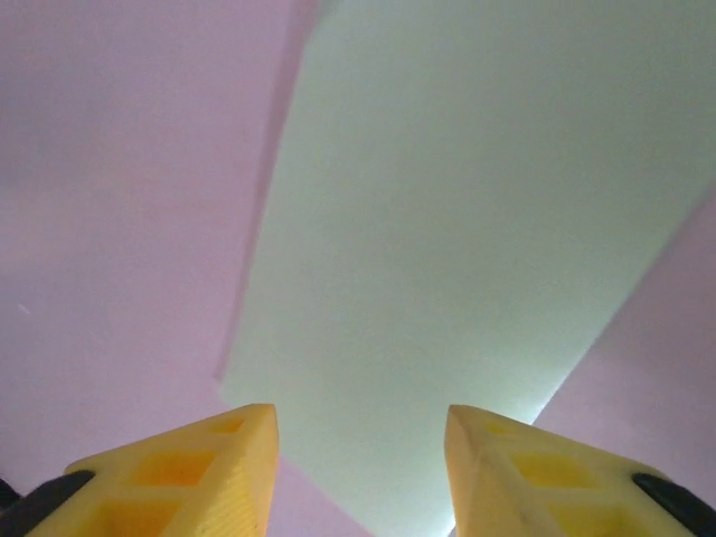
Prompt: Which of the two, pixel 177,374 or the paper near 470,246, is further from the camera?
Response: pixel 177,374

Prompt: Which of the two, pixel 688,219 or pixel 67,375, is further from the camera?
Response: pixel 67,375

Prompt: Which of the two, pixel 63,166 or pixel 19,404, is further from the camera?
Response: pixel 19,404

